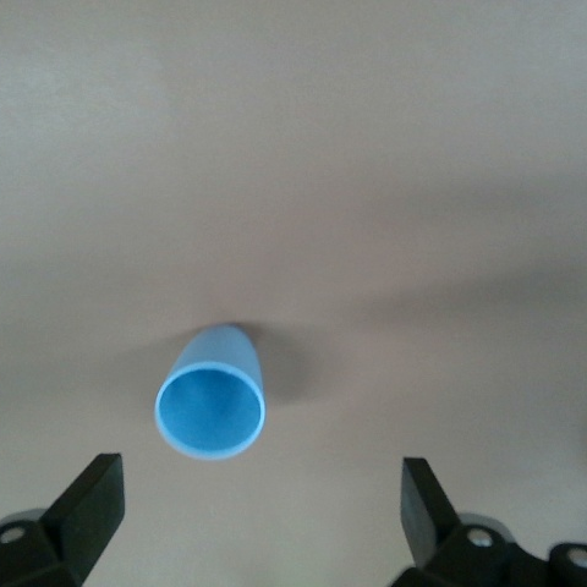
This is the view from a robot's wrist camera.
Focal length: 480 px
Measured against the claw, the cup at 209,410 lies left.
Depth-wise, along the approach, the cup at 209,410 lies in front of the fingers by 23.0 cm.
